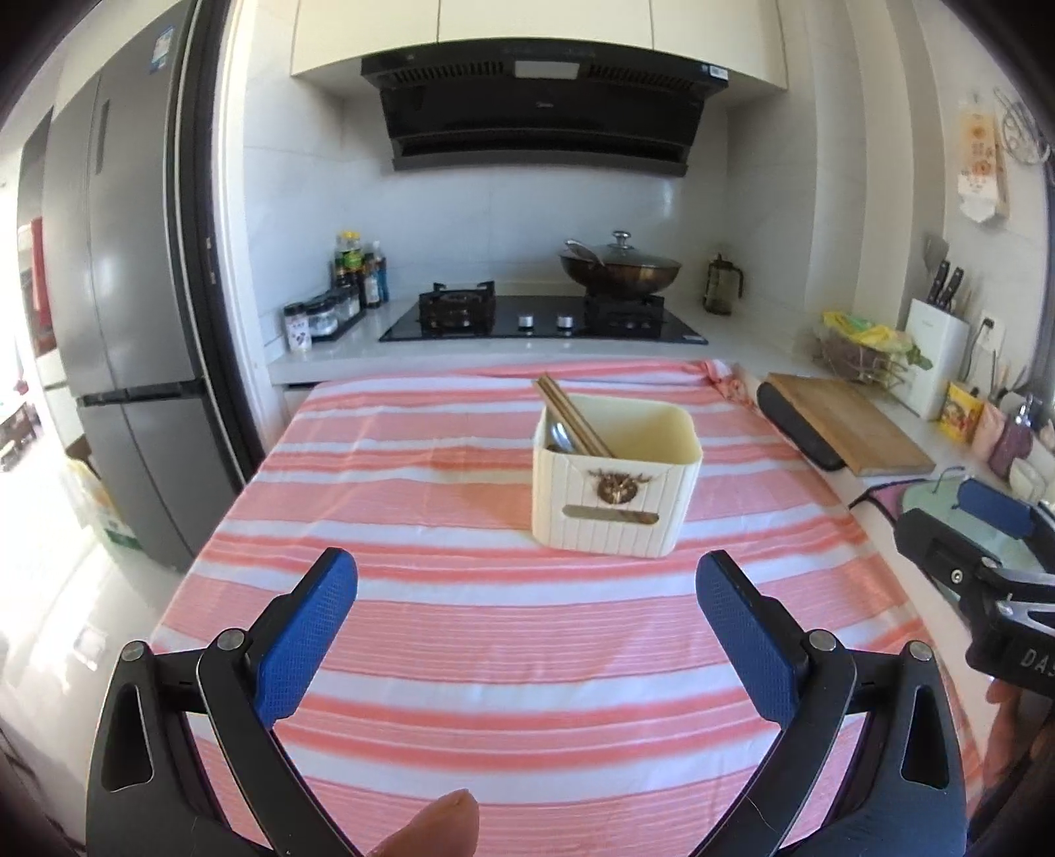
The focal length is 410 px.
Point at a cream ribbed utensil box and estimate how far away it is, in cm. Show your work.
Pixel: (624, 504)
Endpoints: (533, 468), (695, 483)
Size in pixels = √((695 - 533)² + (483 - 468)²) = 163 px
Real size ≈ 15.2 cm
Depth = focal length × real size / size in pixels = 410 × 15.2 / 163 = 38.2 cm
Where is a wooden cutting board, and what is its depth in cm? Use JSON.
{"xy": [874, 447], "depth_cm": 44.1}
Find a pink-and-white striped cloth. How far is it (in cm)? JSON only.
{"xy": [573, 688], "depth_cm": 28.4}
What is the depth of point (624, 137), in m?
0.894
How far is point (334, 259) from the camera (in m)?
1.049
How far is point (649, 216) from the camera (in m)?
1.125
